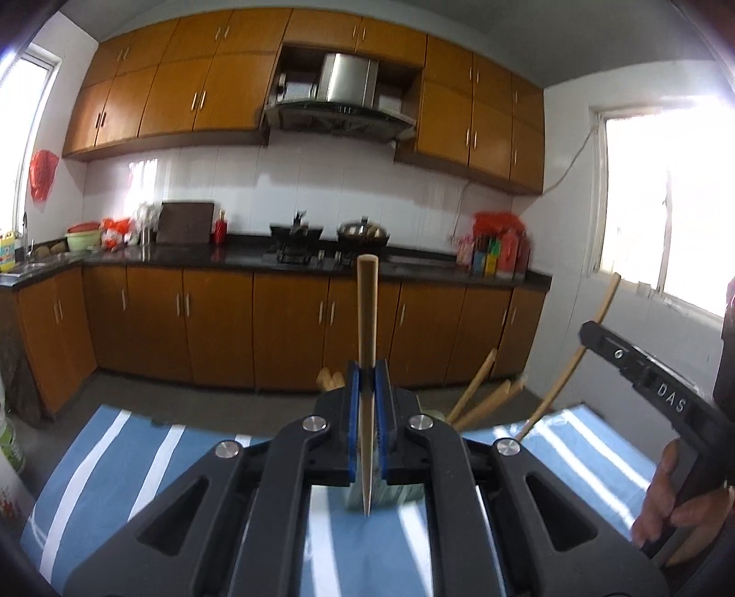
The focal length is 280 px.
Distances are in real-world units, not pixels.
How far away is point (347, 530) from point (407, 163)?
2.041m

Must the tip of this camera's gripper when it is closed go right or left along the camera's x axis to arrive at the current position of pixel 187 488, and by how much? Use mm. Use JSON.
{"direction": "left", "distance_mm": 45}

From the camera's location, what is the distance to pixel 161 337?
125.4 cm

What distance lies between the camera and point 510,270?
187.8 cm

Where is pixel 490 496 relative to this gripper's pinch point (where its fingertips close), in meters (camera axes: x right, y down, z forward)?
(0.035, 0.021, -0.071)

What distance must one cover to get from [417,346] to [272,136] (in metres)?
1.671

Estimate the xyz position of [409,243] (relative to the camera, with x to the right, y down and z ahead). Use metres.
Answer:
(0.322, -0.418, 2.045)

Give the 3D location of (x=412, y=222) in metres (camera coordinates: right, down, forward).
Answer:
(0.341, -0.564, 2.008)

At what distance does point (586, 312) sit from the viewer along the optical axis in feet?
4.720

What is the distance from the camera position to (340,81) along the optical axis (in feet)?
4.339

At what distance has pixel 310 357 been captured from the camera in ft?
4.920

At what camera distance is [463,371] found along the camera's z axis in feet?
5.870

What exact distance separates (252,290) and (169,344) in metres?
0.605

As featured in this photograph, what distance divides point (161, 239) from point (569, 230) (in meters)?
2.844

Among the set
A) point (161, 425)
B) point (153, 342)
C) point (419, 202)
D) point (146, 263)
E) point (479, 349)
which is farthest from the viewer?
point (419, 202)

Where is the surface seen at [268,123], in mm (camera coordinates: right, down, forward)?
(-607, -1090, 1422)

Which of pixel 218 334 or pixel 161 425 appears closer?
pixel 161 425

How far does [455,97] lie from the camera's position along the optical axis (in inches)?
56.96

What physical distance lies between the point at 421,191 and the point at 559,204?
1.076m

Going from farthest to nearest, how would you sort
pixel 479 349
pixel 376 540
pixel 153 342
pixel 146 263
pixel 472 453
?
1. pixel 479 349
2. pixel 153 342
3. pixel 146 263
4. pixel 376 540
5. pixel 472 453

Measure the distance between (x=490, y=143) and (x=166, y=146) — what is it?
87.76 inches

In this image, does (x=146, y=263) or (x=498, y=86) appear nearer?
(x=146, y=263)

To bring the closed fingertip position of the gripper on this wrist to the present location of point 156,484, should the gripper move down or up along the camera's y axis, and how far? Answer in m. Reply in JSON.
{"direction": "down", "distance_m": 0.247}

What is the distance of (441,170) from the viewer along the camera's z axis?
1.857 m

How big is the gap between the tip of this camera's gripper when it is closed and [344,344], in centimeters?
141.3

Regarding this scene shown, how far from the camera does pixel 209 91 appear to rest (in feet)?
3.623

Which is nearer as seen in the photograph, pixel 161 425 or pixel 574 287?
pixel 161 425
